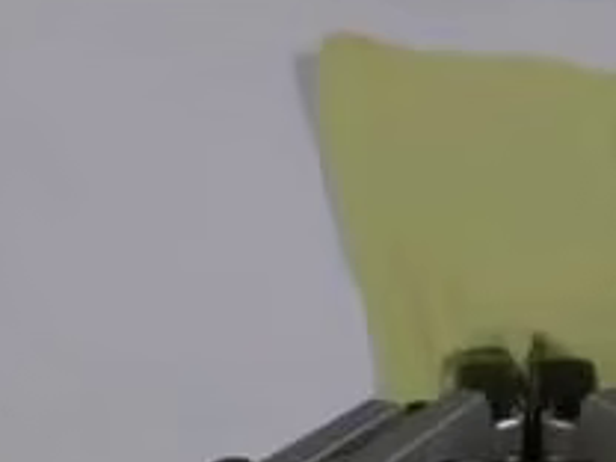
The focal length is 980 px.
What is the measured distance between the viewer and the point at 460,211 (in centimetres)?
38.1

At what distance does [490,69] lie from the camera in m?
0.474

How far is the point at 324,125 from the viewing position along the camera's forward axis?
0.416 meters

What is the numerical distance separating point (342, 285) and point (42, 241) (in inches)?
3.92

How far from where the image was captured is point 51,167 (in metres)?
0.374

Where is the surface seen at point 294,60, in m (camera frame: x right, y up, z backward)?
(-0.005, 0.080, -0.459)

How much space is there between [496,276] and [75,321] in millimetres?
143

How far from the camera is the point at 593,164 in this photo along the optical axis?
0.418 m

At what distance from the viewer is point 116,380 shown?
29.7 centimetres

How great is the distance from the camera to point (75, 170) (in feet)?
1.227

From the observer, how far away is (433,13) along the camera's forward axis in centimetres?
52.0

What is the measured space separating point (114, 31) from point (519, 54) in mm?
199

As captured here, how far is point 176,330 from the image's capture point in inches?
12.41

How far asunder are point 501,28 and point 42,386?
0.323 meters

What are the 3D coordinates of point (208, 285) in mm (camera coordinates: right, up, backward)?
(-31, -17, -333)

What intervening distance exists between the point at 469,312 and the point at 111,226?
0.126 meters

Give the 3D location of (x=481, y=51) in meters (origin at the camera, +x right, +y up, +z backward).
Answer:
(0.089, 0.092, -0.489)
